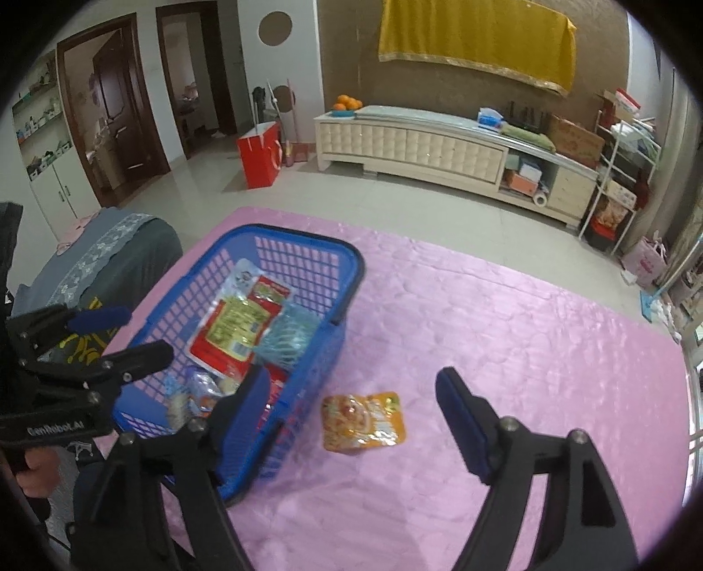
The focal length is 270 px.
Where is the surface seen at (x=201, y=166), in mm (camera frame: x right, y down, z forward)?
(-1415, -1237, 2014)

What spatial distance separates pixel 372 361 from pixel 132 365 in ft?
0.863

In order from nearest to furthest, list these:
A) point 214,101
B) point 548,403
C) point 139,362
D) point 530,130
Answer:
point 139,362, point 548,403, point 530,130, point 214,101

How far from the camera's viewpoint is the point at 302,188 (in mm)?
1492

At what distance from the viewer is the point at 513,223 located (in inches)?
48.06

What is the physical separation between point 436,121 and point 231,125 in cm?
279.2

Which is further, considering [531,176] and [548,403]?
[531,176]

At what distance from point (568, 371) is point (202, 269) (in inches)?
19.55

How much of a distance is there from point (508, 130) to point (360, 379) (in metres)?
1.444

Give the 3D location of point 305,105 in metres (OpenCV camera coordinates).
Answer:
(-0.351, -1.419, 1.586)

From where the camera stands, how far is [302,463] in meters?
0.243

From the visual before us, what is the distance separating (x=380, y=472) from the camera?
235 mm

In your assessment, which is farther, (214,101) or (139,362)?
(214,101)

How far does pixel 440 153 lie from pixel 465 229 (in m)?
0.470

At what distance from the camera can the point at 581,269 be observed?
100.4 centimetres

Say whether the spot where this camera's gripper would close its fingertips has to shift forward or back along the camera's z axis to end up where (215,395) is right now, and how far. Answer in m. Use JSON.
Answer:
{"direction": "forward", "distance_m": 0.095}

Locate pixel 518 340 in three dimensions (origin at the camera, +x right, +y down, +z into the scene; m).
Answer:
(0.234, 0.059, 0.326)

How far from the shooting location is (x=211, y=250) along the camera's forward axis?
0.274 m

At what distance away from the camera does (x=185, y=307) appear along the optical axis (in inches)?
9.94

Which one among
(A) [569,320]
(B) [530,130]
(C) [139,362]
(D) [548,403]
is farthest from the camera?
(B) [530,130]

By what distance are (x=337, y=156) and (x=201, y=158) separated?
1.697m

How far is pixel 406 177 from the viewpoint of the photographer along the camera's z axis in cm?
152.4

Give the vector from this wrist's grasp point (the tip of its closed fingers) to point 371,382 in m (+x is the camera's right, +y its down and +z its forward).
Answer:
(0.020, 0.062, 0.174)

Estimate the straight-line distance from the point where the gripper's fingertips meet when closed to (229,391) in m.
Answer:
0.176

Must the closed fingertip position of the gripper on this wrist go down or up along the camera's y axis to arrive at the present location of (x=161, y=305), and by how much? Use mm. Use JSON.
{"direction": "up", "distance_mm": 29}

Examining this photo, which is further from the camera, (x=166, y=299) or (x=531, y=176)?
(x=531, y=176)

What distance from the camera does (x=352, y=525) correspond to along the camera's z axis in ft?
0.647
